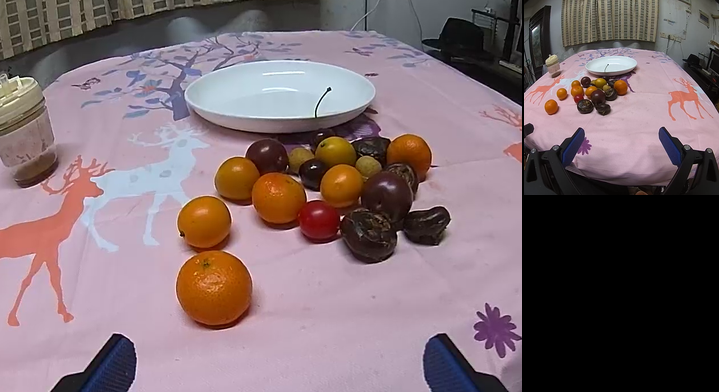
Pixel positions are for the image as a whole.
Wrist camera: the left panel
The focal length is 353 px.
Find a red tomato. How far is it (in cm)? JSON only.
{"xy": [317, 222], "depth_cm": 25.1}
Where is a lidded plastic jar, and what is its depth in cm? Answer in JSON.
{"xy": [17, 132], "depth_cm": 30.0}
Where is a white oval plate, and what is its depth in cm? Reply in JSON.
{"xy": [279, 95], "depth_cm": 48.7}
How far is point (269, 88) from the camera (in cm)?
50.5
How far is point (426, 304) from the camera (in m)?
0.199
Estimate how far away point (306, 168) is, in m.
0.298
